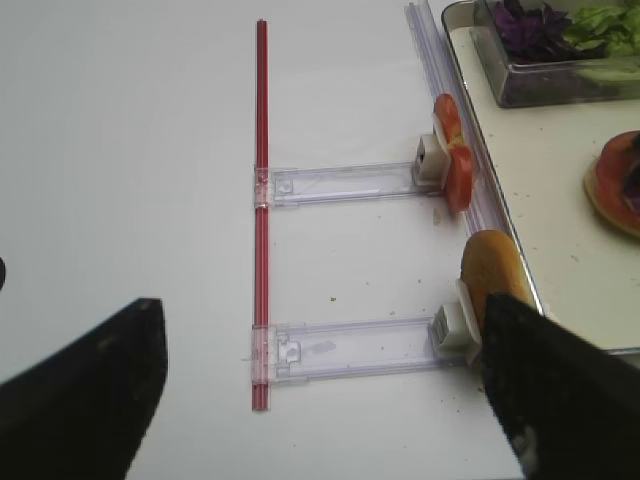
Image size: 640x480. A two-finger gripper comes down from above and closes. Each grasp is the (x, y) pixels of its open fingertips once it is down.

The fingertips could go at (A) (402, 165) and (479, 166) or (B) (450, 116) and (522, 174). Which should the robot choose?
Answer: A

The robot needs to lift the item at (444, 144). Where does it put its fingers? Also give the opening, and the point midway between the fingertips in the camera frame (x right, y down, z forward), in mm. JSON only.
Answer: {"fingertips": [[402, 171], [480, 150]], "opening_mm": 64, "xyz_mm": [93, -43, 379]}

